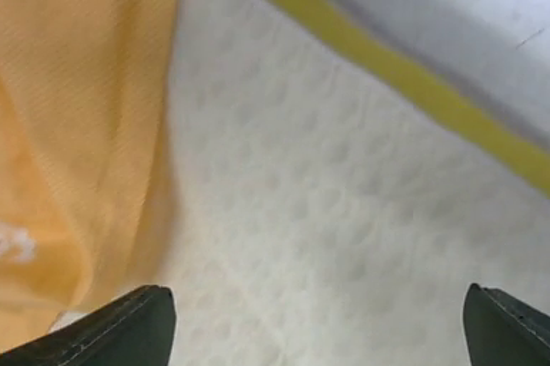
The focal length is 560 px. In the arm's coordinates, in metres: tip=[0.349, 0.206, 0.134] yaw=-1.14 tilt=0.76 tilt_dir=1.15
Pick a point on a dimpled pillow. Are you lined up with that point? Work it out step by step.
Dimpled pillow: pixel (364, 306)
Going straight down, the gripper lands at: (402, 233)
Error right in the image: about -0.012 m
Error up in the image: about -0.030 m
Image right, in the arm's axes = (cos(yaw), sin(yaw)) = (cos(-1.14), sin(-1.14)) = (0.418, -0.909)
Image up, in the arm's axes = (-sin(yaw), cos(yaw)) = (0.909, 0.418)
Move = error right * image right + error up * image up = -0.012 * (0.418, -0.909) + (-0.030) * (0.909, 0.418) = (-0.032, -0.002) m
New position = tip + move = (0.349, 0.206) + (-0.032, -0.002) = (0.317, 0.204) m
Length of the move = sqrt((-0.032)^2 + (-0.002)^2) = 0.032 m
Lined up (within 0.02 m)? 0.032 >= 0.02, so no
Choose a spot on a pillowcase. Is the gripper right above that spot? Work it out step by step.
Pillowcase: pixel (24, 94)
Going straight down, the gripper lands at: (402, 233)
Error right in the image: about -0.159 m
Error up in the image: about 0.042 m
Image right, in the arm's axes = (cos(yaw), sin(yaw)) = (cos(-1.14), sin(-1.14)) = (0.418, -0.909)
Image up, in the arm's axes = (-sin(yaw), cos(yaw)) = (0.909, 0.418)
Move = error right * image right + error up * image up = -0.159 * (0.418, -0.909) + 0.042 * (0.909, 0.418) = (-0.028, 0.162) m
New position = tip + move = (0.349, 0.206) + (-0.028, 0.162) = (0.321, 0.368) m
Length of the move = sqrt((-0.028)^2 + 0.162^2) = 0.164 m
Lined up (within 0.02 m)? 0.164 >= 0.02, so no
